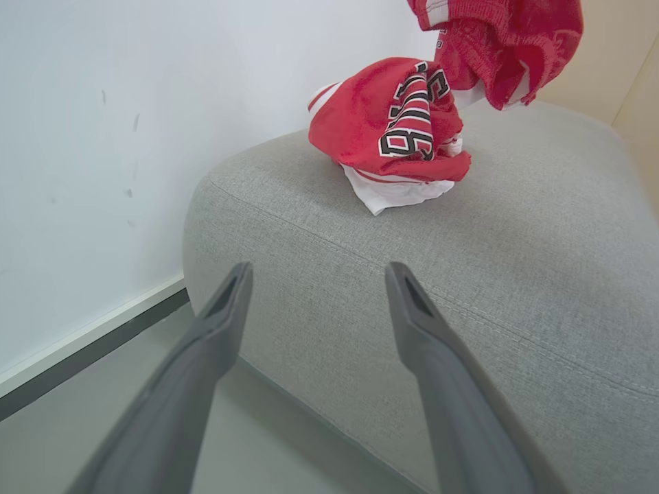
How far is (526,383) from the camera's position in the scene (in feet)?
0.831

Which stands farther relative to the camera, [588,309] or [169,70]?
[169,70]

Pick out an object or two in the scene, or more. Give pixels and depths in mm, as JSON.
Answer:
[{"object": "clothing", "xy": [371, 116], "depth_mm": 314}]

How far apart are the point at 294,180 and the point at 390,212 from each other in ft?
0.370

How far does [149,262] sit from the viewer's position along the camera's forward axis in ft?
1.740

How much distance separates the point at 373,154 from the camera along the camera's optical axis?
296mm

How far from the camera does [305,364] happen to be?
356mm

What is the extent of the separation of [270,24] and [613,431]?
673mm

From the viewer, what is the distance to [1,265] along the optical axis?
1.157 ft

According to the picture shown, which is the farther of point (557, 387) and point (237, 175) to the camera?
point (237, 175)

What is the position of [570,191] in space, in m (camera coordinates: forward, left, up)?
(0.407, -0.294, 0.068)

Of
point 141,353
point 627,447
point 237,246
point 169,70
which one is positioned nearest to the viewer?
point 627,447

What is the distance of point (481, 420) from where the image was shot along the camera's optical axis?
0.062 meters

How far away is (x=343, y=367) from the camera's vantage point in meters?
0.326

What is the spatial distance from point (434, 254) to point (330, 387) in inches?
6.97

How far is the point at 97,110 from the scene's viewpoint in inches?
15.14

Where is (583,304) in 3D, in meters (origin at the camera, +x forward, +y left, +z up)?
(0.268, -0.208, -0.047)

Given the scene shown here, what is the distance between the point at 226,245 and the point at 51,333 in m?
0.305
